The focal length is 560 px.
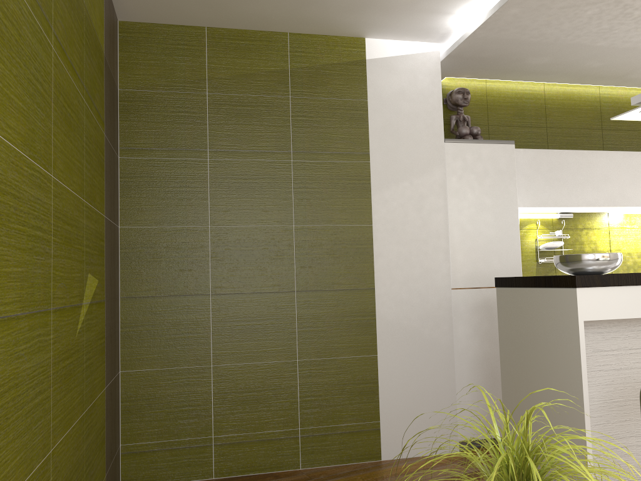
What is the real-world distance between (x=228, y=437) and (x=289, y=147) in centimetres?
181

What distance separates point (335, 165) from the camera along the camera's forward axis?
3589 mm

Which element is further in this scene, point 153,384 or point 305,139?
point 305,139

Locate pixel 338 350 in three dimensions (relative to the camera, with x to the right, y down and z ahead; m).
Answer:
(0.11, 0.69, 3.50)

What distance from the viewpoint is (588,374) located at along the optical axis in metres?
2.59

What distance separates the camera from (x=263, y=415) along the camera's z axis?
11.0 feet

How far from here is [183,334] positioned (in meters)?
3.30

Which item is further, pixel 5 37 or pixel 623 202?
pixel 623 202

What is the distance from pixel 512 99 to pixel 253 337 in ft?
9.23

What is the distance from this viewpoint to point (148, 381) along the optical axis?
10.6 feet

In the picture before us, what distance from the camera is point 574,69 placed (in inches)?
164

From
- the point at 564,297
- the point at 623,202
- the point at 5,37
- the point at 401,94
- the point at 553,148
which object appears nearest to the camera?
the point at 5,37

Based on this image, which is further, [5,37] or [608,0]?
[608,0]

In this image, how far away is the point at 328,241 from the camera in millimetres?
3539

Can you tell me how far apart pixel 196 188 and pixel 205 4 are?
1.07m

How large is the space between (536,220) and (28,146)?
385 centimetres

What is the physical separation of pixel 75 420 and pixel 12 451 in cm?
72

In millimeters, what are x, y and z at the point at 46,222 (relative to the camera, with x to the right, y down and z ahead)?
(-817, -53, 1651)

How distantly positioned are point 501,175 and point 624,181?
44.2 inches

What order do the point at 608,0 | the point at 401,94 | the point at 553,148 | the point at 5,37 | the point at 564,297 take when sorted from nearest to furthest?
the point at 5,37 → the point at 564,297 → the point at 608,0 → the point at 401,94 → the point at 553,148

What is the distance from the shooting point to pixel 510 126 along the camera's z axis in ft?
14.5

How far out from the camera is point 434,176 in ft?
12.3

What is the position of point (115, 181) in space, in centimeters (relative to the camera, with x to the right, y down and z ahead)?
(-116, -33, 314)
